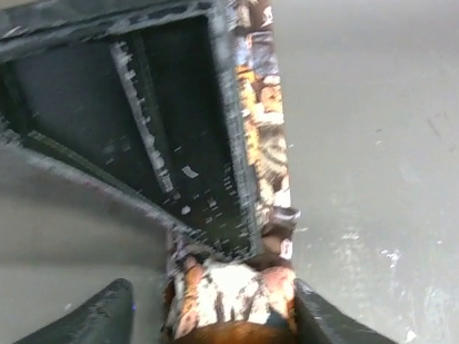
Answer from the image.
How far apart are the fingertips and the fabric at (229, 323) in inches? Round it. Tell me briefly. The gap between the jaw tips and the fabric at (229, 323) is about 1 inch.
